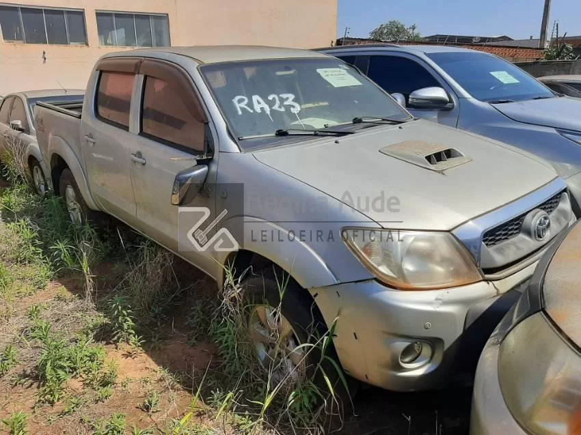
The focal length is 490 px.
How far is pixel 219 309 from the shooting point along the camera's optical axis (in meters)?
2.92

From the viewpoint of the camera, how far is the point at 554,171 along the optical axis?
2803 millimetres

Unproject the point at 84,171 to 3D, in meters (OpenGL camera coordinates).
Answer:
(-1.84, 0.41, -4.35)

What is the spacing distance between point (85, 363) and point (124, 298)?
69 cm

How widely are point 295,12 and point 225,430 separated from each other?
757 inches

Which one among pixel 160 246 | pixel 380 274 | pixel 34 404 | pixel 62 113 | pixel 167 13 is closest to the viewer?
pixel 380 274

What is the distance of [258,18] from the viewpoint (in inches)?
727

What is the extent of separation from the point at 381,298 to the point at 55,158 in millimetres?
4172

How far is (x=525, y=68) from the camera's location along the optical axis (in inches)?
533

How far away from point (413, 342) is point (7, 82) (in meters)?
15.2

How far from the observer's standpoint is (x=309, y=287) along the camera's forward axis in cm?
220

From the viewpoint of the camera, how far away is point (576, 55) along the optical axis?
23.9 m

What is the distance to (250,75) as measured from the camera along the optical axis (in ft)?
10.3

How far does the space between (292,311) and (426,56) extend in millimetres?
3660

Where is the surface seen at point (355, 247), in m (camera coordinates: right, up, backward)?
(0.28, -0.13, -2.09)

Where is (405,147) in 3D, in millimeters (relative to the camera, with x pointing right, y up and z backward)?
(652, 399, -2762)

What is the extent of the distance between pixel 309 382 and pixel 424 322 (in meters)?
0.68

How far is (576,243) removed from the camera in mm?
1890

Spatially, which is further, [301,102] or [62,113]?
[62,113]

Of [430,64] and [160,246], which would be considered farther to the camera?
[430,64]

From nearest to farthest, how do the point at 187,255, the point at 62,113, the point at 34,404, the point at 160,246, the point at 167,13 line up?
the point at 34,404 < the point at 187,255 < the point at 160,246 < the point at 62,113 < the point at 167,13

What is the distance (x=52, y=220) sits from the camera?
5.16 meters
